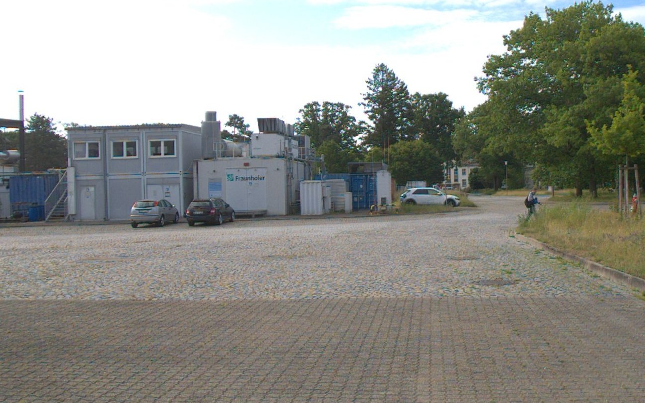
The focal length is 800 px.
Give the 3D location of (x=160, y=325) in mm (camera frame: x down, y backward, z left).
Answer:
(1364, -9463, 1868)

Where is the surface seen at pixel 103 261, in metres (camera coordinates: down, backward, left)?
(1.34, -19.25, 5.10)

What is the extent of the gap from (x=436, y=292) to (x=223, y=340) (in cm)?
410

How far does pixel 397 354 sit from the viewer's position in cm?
739

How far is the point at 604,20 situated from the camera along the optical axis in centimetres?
6790

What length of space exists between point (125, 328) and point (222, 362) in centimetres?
240

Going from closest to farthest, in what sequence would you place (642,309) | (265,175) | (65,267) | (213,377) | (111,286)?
(213,377)
(642,309)
(111,286)
(65,267)
(265,175)

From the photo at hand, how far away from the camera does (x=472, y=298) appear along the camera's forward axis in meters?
10.8

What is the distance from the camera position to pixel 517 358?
7046 mm

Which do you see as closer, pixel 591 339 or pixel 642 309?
pixel 591 339

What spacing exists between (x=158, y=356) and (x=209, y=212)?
1436 inches

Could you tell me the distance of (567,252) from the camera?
17.7 metres

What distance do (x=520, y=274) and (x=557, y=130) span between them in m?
51.5

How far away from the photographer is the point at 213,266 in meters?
17.0

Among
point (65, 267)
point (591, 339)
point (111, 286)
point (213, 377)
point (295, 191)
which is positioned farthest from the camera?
point (295, 191)

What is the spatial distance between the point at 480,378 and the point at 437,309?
3618 mm

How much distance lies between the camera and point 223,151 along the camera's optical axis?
53.4 meters

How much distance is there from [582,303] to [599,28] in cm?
6193

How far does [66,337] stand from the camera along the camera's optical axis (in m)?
8.90

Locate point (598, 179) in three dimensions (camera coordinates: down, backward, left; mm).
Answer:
(-2003, -74167, -26158)

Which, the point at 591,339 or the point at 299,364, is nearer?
the point at 299,364

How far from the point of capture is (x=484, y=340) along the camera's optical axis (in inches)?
313
